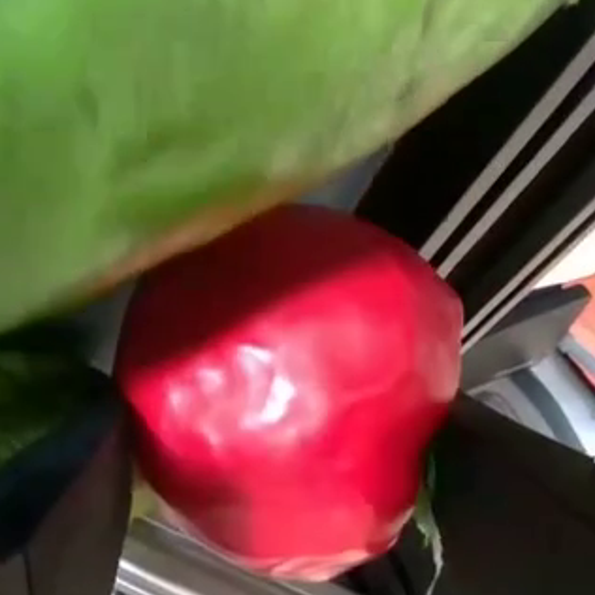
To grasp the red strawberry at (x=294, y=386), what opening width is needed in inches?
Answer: Approx. 2.0 inches.
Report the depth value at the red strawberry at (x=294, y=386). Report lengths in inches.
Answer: Approx. 3.4 inches.
